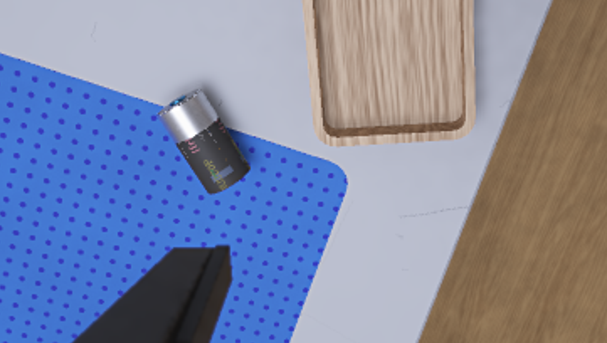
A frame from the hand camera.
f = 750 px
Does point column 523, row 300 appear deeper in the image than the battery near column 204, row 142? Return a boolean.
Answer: True
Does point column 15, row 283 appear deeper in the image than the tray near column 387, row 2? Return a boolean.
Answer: True
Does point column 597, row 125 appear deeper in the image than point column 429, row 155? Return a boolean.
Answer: True
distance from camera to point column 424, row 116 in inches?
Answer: 15.6 inches
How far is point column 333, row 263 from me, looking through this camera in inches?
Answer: 17.2 inches
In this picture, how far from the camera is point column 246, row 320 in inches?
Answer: 17.9 inches
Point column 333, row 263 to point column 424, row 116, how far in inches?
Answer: 4.0 inches
